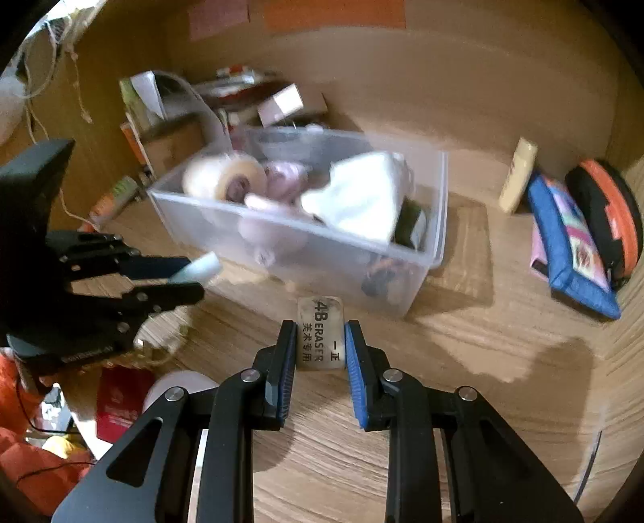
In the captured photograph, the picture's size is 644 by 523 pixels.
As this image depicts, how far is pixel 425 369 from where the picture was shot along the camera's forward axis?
5.92 inches

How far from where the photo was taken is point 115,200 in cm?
31.8

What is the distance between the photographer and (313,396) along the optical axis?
0.146m

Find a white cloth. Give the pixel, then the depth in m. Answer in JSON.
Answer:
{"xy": [362, 197], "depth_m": 0.173}

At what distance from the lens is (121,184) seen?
0.330m

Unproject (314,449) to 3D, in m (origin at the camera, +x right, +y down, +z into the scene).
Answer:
(-0.002, 0.112, 0.123)

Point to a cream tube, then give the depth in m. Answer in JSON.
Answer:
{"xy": [517, 175], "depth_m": 0.212}

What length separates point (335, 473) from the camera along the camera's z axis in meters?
0.111

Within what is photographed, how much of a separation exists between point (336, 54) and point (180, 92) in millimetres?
221

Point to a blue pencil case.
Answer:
(571, 246)

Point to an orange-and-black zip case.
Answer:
[612,217]

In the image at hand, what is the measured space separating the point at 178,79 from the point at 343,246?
0.289 meters

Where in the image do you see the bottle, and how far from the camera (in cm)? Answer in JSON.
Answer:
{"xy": [189, 278], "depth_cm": 16.7}

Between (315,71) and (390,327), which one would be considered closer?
(390,327)

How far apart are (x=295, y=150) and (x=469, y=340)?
0.907ft

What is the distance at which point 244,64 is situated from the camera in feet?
0.983

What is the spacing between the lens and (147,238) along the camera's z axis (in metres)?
0.272

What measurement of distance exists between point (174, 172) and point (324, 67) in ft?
0.822

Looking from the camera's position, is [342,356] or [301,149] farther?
[301,149]

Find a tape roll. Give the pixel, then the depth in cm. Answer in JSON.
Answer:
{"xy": [223, 181], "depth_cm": 18.1}

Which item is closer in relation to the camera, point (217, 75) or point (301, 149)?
point (301, 149)

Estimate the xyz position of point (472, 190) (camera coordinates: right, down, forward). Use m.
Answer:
(0.216, -0.107, 0.288)

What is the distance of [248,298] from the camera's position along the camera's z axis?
0.661 ft
